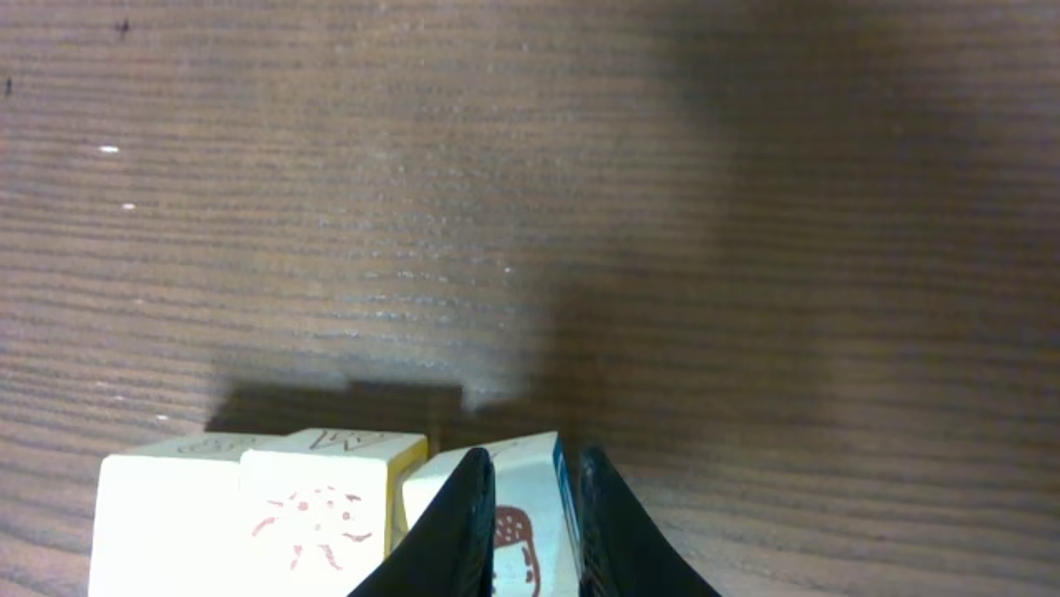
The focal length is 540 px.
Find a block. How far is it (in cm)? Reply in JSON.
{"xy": [168, 496], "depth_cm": 10.8}
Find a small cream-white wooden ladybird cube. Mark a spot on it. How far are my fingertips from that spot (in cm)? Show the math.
Where the fingertips would meet: pixel (523, 493), depth ≈ 9.5 cm
Small cream-white wooden ladybird cube: pixel (325, 473), depth ≈ 10.4 cm
Ahead = object depth - fingertip depth = 10.4 - 9.5 = 0.9 cm
Right of the fingertips ≈ -3.8 cm
Down from the fingertips ≈ -0.1 cm
Straight-line distance = √(ahead² + right² + down²) = √(0.9² + (-3.8)² + (-0.1)²) = 3.9 cm
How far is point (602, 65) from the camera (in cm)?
13.8
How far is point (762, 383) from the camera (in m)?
0.13
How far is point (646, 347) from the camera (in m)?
0.13
